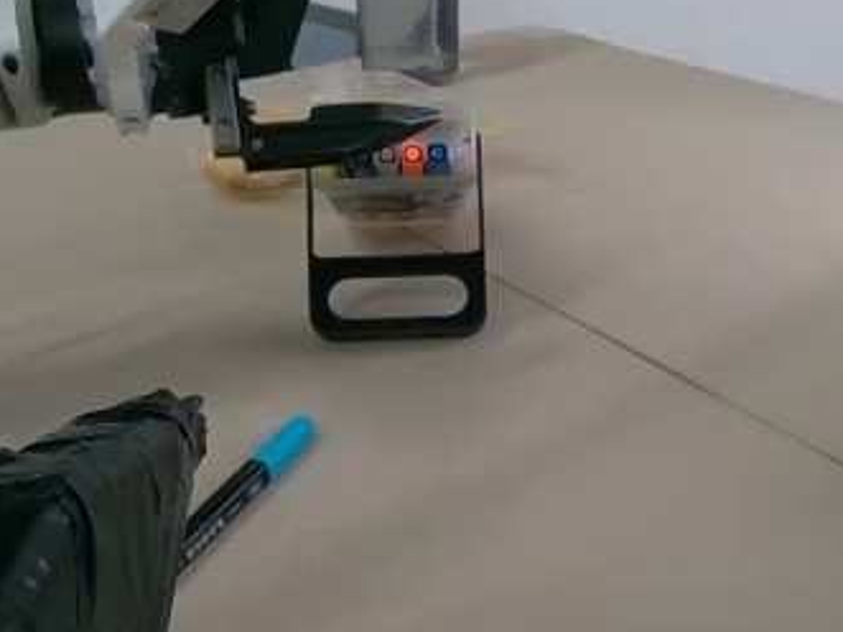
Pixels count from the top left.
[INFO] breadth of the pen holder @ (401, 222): 8 centimeters
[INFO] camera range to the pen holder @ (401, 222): 43 centimeters
